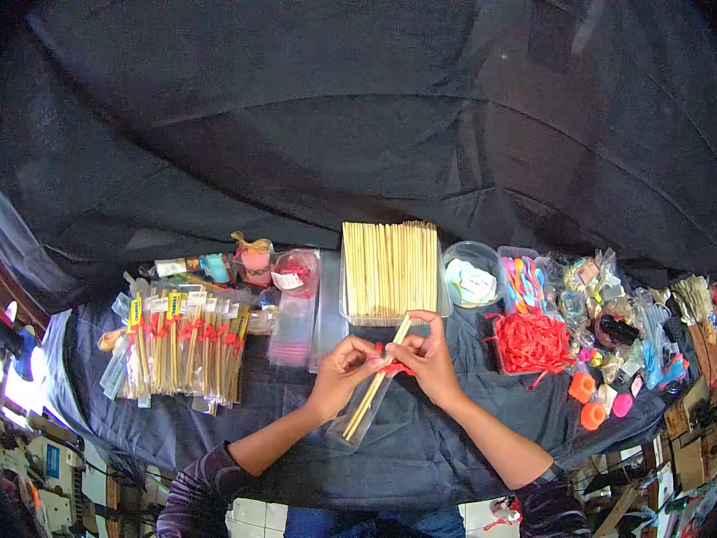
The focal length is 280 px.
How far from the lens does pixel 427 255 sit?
0.530 m

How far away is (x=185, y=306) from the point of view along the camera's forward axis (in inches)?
17.73

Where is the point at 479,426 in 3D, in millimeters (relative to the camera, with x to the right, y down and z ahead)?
(159, 209, 298)

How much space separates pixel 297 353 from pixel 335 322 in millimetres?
96

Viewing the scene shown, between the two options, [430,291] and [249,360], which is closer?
[249,360]

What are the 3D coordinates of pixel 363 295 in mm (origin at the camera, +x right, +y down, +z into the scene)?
(9, 48, 507)

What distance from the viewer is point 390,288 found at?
0.515 m

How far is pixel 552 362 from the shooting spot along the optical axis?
0.376 metres

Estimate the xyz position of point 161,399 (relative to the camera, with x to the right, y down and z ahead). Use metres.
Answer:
(-0.357, 0.233, 0.364)

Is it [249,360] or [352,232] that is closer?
[249,360]

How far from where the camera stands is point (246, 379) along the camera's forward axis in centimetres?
41.5

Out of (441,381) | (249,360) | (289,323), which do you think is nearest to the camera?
(441,381)

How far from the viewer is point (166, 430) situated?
12.89 inches

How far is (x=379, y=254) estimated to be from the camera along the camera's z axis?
531mm

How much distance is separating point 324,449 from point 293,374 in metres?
0.140

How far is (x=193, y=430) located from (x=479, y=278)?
0.609 m

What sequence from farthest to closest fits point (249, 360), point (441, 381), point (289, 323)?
point (289, 323) → point (249, 360) → point (441, 381)

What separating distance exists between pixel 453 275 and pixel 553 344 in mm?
247

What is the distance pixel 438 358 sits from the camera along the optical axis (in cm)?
33.8

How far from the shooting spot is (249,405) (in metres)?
0.388

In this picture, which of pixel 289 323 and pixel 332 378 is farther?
pixel 289 323

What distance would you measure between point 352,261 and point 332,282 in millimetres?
67

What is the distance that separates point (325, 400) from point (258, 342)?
0.646 feet
